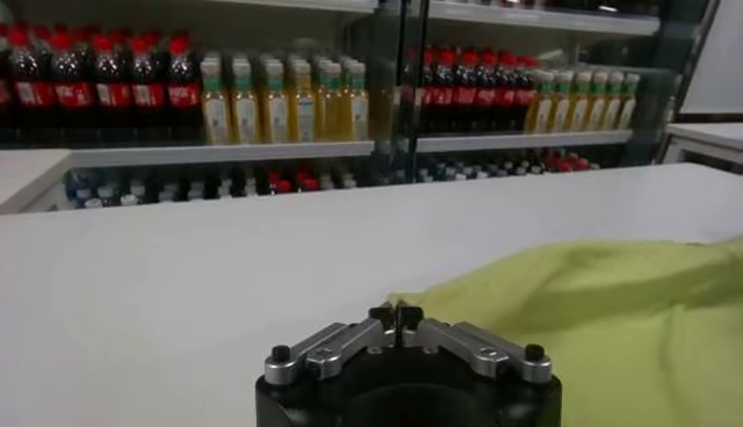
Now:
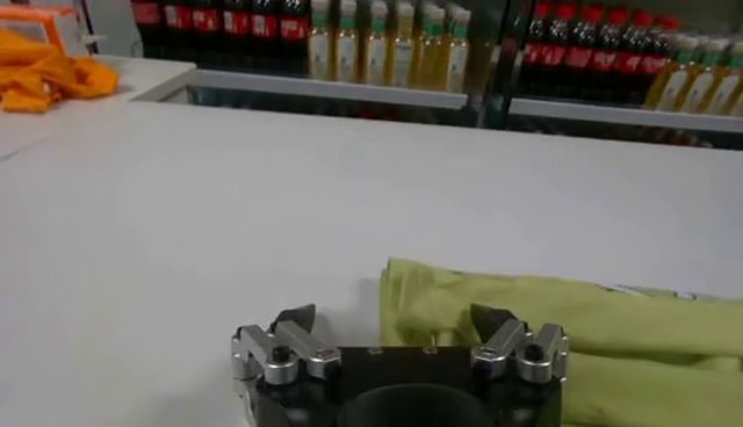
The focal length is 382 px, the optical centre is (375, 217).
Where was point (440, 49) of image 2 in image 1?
[341, 101]
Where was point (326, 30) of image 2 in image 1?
[221, 94]
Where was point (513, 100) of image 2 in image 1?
[418, 140]
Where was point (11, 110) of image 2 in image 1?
out of view
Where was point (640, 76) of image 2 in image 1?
[516, 106]
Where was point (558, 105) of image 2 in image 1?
[457, 139]
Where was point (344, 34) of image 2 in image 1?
[241, 95]
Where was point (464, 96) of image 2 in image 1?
[372, 143]
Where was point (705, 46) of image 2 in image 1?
[559, 78]
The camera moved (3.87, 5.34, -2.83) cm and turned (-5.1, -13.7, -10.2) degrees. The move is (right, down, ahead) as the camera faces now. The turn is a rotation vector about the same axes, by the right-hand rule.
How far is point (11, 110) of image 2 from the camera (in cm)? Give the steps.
Same point in image 1: out of view, so can't triangulate
Estimated depth: about 46.7 cm
